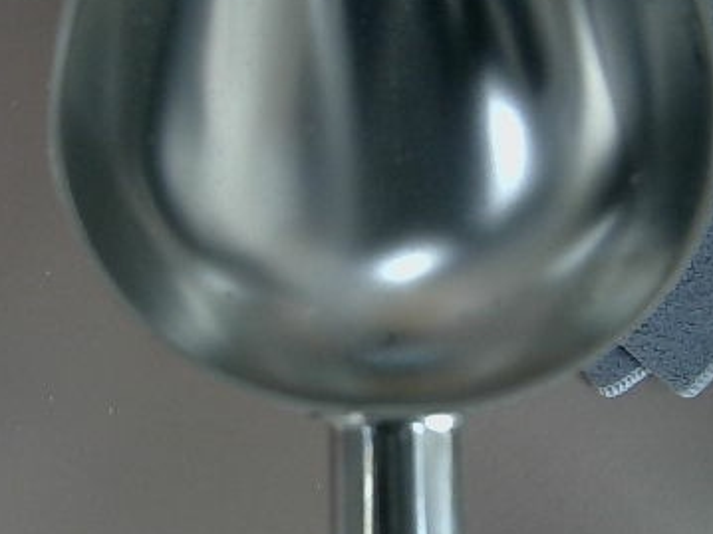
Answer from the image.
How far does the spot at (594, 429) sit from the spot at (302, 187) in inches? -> 10.3 inches
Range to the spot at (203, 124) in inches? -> 5.4 inches
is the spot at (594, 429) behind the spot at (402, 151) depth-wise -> yes
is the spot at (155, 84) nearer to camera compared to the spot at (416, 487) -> no
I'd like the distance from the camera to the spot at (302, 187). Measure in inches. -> 5.3 inches
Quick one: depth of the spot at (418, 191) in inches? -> 5.3 inches
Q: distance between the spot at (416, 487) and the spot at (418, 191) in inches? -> 1.8 inches
